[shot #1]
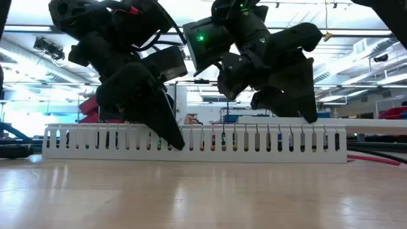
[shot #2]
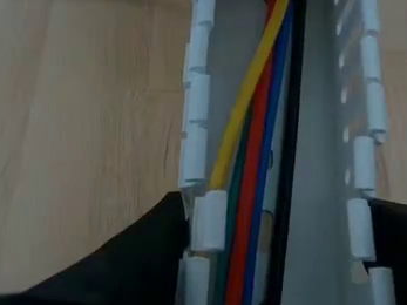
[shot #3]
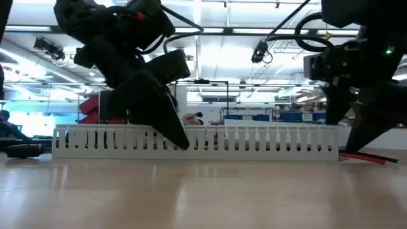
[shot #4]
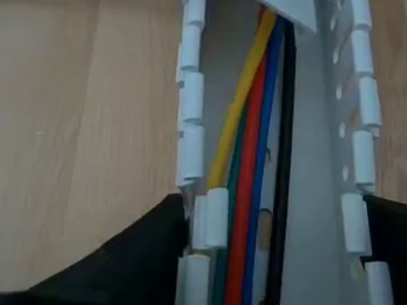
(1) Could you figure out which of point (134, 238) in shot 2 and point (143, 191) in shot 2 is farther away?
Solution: Point (143, 191) in shot 2.
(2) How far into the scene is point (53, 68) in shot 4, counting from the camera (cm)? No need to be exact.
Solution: 15 cm.
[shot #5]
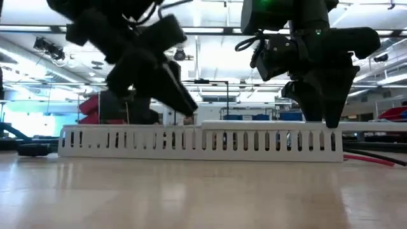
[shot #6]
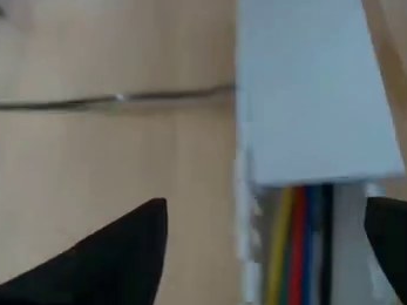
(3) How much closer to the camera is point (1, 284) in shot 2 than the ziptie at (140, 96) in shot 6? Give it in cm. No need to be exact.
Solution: 12 cm.
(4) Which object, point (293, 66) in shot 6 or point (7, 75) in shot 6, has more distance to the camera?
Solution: Point (7, 75) in shot 6.
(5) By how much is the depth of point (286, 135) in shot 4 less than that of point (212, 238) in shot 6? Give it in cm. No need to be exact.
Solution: 6 cm.
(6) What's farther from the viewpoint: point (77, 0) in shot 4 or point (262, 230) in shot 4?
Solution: Point (77, 0) in shot 4.
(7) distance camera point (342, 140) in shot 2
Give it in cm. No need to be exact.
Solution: 12 cm.
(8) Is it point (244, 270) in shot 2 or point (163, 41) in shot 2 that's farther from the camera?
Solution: Point (163, 41) in shot 2.
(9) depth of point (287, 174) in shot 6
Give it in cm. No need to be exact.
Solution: 13 cm.
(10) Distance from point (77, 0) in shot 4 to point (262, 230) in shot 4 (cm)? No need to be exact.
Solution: 12 cm.
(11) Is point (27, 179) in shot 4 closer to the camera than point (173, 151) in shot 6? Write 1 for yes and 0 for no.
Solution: 1
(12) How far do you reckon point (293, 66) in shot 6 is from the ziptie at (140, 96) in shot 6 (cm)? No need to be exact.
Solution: 12 cm.
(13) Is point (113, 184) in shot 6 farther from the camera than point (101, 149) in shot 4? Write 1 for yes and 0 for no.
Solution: 1
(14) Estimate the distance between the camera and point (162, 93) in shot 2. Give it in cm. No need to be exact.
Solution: 14 cm.
